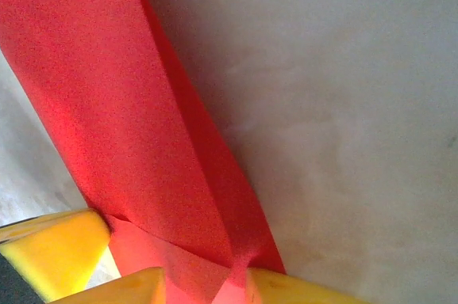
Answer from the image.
- in the cam frame, jaws up or down toward the red sheet at (x=86, y=48)
- up
- Which direction and how far sideways to align the fingertips with the red sheet at (x=86, y=48)?
- left: 3.5 cm
- Still short of the red sheet at (x=86, y=48) after the jaws advance 7 cm straight ahead? Return a boolean.
- false
